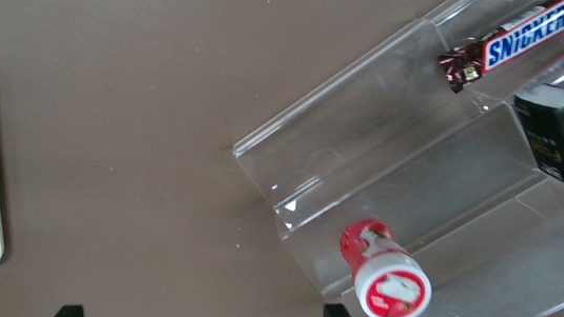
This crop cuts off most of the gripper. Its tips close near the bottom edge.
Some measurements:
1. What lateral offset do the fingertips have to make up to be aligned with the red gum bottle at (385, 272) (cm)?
12 centimetres to the right.
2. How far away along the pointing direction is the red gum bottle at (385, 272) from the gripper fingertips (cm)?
14 centimetres.
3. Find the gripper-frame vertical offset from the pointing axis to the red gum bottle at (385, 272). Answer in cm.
4 centimetres down.
